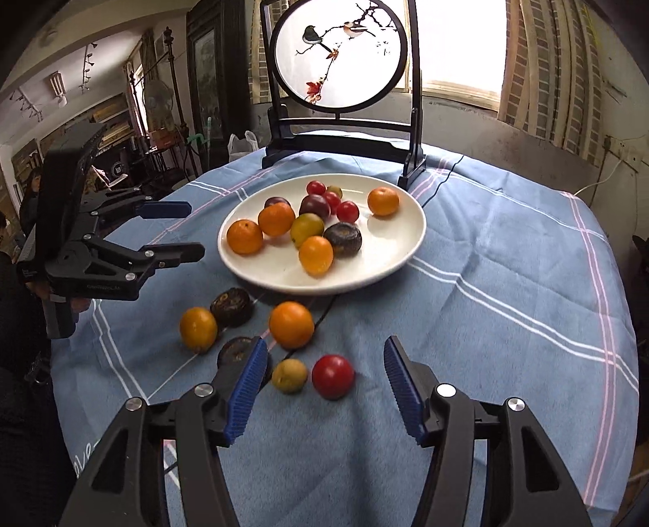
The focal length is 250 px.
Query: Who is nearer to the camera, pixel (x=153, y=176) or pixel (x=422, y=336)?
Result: Pixel (x=422, y=336)
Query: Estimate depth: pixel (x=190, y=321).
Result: 0.196 m
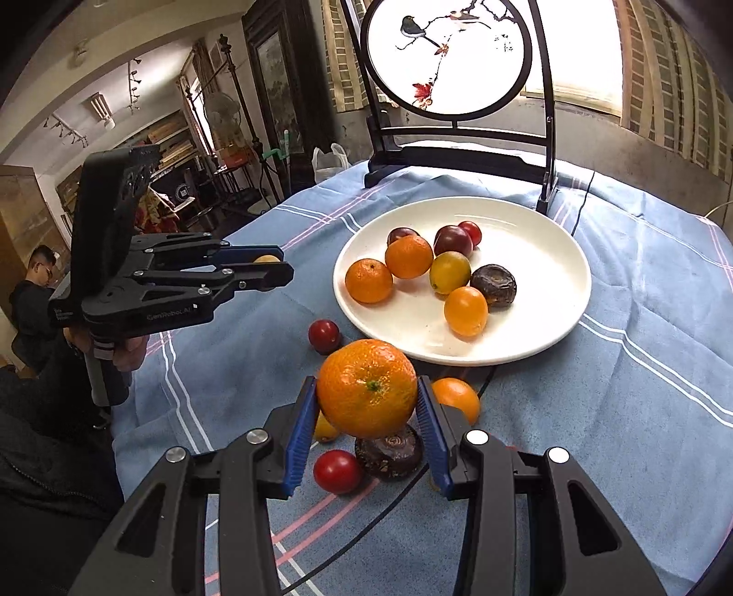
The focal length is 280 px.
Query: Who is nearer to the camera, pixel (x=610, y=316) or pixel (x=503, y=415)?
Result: Pixel (x=503, y=415)
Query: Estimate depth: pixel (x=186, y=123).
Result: 3.011 m
